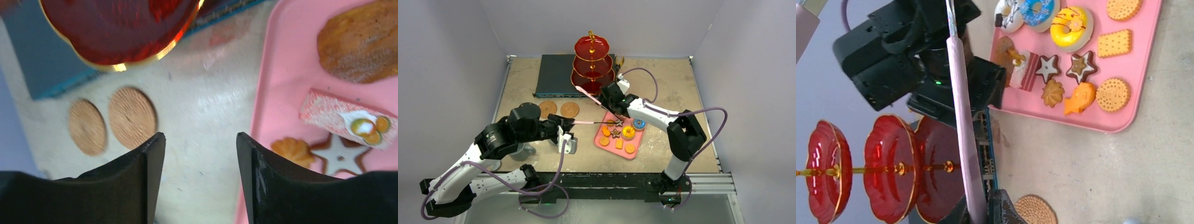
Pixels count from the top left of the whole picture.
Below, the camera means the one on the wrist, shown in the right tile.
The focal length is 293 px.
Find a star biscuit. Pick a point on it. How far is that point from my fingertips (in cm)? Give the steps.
Where the fingertips would meet: pixel (987, 196), depth ≈ 14.8 cm
Star biscuit: pixel (1047, 67), depth ≈ 49.2 cm
Forward = object depth − fingertip depth = 49.2 − 14.8 = 34.4 cm
Right of the fingertips ≈ 8.5 cm
Down from the fingertips ≈ -15.8 cm
Straight-line distance = √(forward² + right² + down²) = √(34.4² + 8.5² + (-15.8)²) = 38.8 cm
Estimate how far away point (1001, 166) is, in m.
0.58
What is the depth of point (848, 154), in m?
0.40
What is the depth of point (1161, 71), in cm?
38.0
